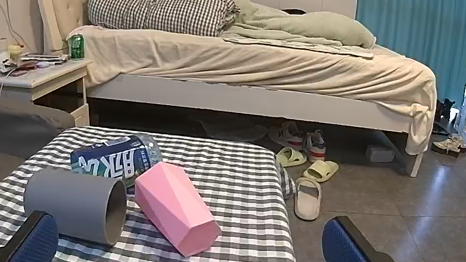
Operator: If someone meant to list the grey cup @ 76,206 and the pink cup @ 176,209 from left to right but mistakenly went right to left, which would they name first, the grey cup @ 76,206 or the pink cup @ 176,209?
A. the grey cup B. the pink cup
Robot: B
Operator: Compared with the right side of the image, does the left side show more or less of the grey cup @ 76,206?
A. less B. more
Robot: B
